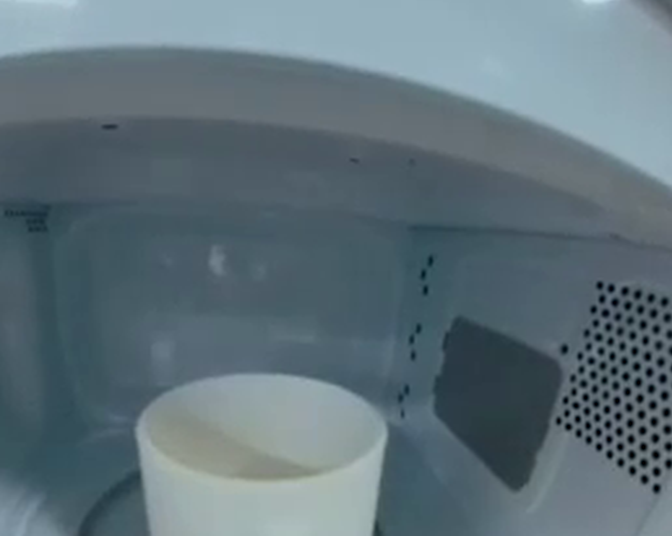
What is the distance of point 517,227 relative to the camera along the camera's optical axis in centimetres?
19.8

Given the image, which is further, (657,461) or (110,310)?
(110,310)

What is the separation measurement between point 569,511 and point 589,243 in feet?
0.36

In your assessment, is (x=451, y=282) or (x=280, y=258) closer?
(x=451, y=282)

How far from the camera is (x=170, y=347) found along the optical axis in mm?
290

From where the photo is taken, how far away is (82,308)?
27.3cm

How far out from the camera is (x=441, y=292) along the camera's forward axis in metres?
0.27

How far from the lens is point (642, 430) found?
11.1cm

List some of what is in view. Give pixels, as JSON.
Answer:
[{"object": "white cup", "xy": [259, 495]}]

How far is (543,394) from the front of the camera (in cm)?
16.0

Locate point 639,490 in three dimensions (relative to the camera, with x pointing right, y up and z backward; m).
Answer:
(0.107, -0.067, -0.101)

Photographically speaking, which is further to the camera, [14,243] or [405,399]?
[405,399]

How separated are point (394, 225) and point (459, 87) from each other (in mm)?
275

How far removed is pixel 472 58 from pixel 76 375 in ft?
1.08

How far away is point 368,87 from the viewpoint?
49 mm

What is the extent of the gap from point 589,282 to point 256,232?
221mm

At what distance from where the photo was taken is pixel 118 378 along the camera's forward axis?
0.28 meters

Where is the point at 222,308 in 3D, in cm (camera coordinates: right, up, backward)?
(-8.7, -2.9, -29.8)
